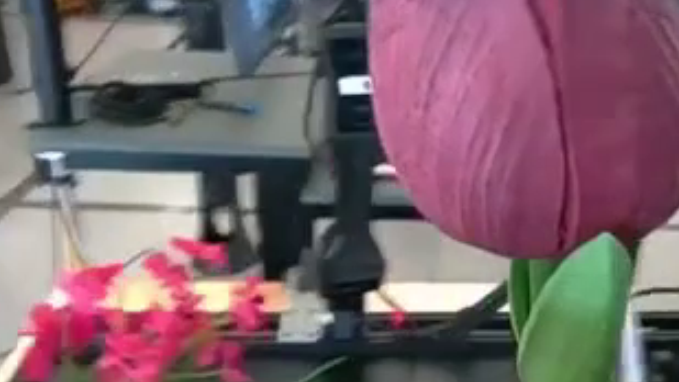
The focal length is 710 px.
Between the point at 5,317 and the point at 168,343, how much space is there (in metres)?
2.18

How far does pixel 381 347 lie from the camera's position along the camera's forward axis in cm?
93.3

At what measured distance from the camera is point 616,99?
0.08 m

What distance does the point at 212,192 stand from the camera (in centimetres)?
269.3

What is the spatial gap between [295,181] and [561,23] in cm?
118.0

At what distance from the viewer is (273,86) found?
1.49 metres

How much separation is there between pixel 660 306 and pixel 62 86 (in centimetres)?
100.1

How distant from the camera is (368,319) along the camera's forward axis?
97.4 cm

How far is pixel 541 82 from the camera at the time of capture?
8.1 centimetres

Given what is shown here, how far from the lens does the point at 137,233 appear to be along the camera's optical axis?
2925 millimetres

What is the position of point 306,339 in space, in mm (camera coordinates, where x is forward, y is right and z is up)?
(936, -41, -193)

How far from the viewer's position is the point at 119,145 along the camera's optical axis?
1.23 meters

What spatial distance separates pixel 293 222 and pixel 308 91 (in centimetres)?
32.4

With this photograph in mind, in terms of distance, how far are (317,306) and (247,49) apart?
45.8 centimetres

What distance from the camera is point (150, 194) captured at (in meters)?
3.25

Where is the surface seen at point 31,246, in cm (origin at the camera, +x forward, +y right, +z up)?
(280.3, -108.1, -21.4)

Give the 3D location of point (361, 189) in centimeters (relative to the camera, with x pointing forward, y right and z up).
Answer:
(82.6, 2.8, 0.0)
